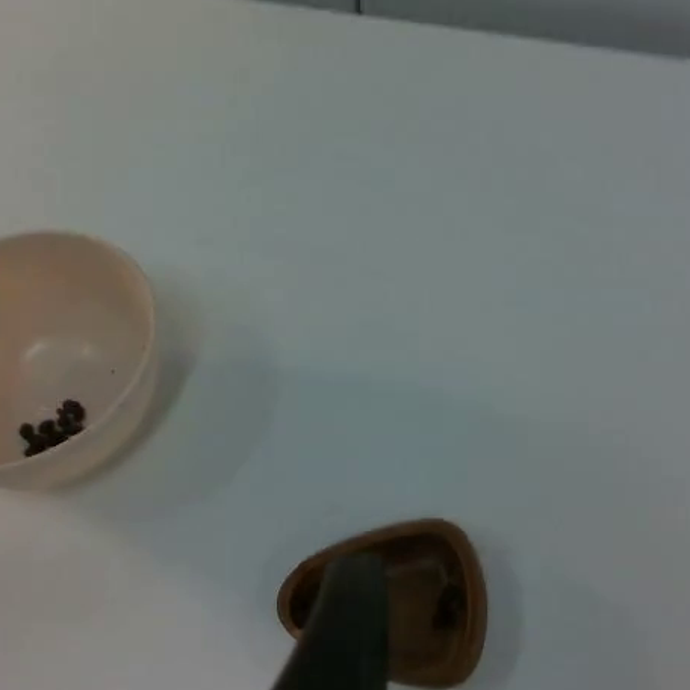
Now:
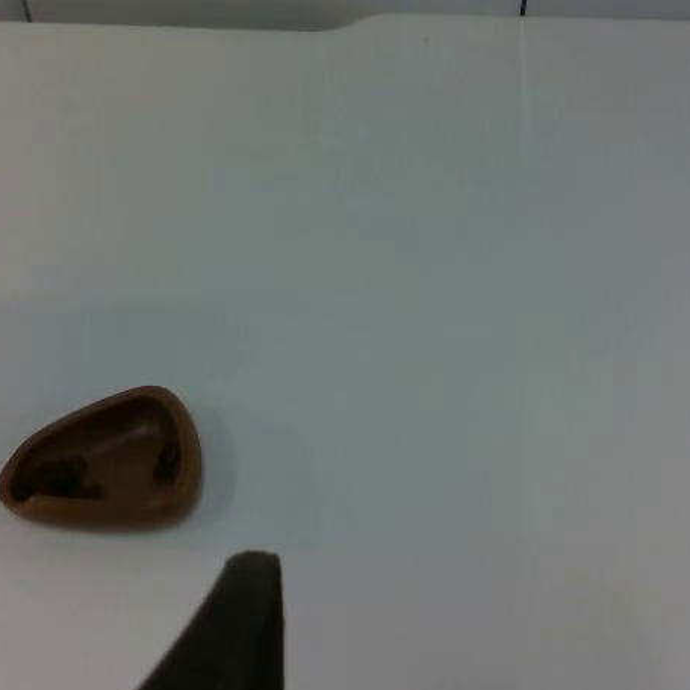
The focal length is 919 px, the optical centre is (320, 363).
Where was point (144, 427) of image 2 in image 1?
[427, 561]
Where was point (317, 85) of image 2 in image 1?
[672, 133]
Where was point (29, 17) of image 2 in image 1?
[359, 8]
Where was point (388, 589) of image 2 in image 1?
out of view
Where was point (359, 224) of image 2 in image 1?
out of view
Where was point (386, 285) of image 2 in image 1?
out of view
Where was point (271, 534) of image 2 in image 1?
out of view
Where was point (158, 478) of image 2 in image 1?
[437, 626]
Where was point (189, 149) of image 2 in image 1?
[512, 203]
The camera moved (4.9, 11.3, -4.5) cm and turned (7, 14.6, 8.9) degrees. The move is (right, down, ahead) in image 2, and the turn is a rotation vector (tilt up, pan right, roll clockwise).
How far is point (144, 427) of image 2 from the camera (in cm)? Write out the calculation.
Match in image 1: (427, 561)
Lens distortion: small
Without the rotation = (427, 561) rotated by (-7, -14.6, -8.9) degrees = (231, 681)
Parallax in y = 681 − 427 = 254 px
Pixels from centre = 681 − 363 = 318 px
Depth = (focal length × move down − pixels from centre × move ahead) ÷ parallax = (919 × 11.3 − 318 × (-4.5)) ÷ 254 = (10384.7 − (-1431)) ÷ 254 = 11815.7 ÷ 254 = 46.5 cm
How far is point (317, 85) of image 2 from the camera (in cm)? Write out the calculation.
Match in image 1: (672, 133)
Lens distortion: small
Without the rotation = (672, 133) rotated by (-7, -14.6, -8.9) degrees = (390, 229)
Parallax in y = 229 − 85 = 144 px
Pixels from centre = 229 − 363 = -134 px
Depth = (focal length × move down − pixels from centre × move ahead) ÷ parallax = (919 × 11.3 − (-134) × (-4.5)) ÷ 144 = (10384.7 − 603) ÷ 144 = 9781.7 ÷ 144 = 67.9 cm
